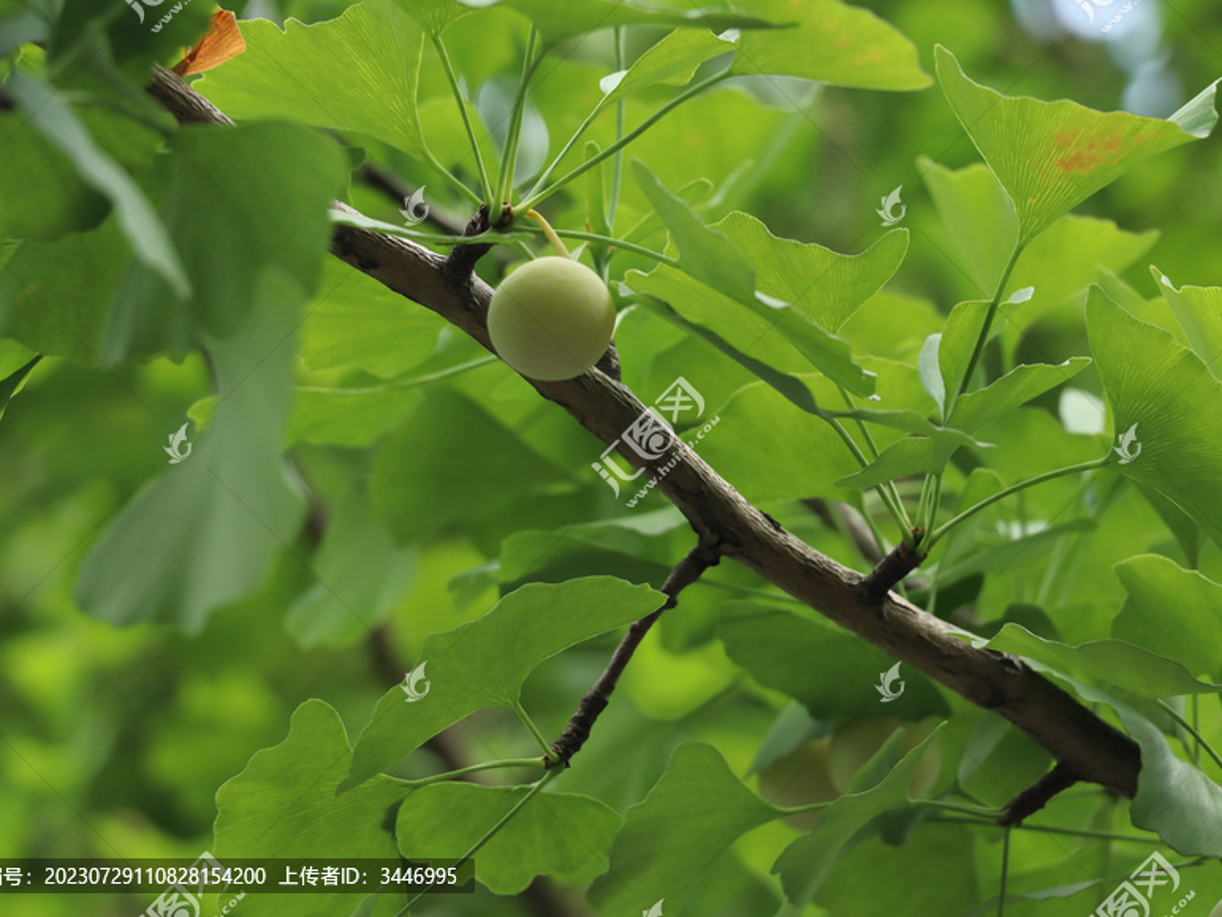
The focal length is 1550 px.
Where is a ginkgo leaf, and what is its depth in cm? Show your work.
Position in the image: (494, 662)
Edges: (342, 786), (646, 586)
Size in pixels = √((646 − 342)² + (786 − 586)²) = 364 px
Actual size ≈ 6.4 cm
Depth = focal length × actual size ÷ size in pixels = 1550 × 6.4 ÷ 364 = 27.3 cm
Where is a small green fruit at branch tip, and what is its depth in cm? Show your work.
Position in the image: (551, 319)
Edges: (493, 347), (610, 290)
Size in pixels = √((610 − 493)² + (347 − 290)²) = 130 px
Actual size ≈ 2.2 cm
Depth = focal length × actual size ÷ size in pixels = 1550 × 2.2 ÷ 130 = 26.2 cm
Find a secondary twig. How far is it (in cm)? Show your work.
Position in the image: (627, 651)
Edges: (550, 765), (706, 545)
Size in pixels = √((706 − 550)² + (765 − 545)²) = 270 px
Actual size ≈ 5.1 cm
Depth = focal length × actual size ÷ size in pixels = 1550 × 5.1 ÷ 270 = 29.3 cm
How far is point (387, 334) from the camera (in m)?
0.331
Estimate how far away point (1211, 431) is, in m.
0.271
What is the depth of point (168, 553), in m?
0.208
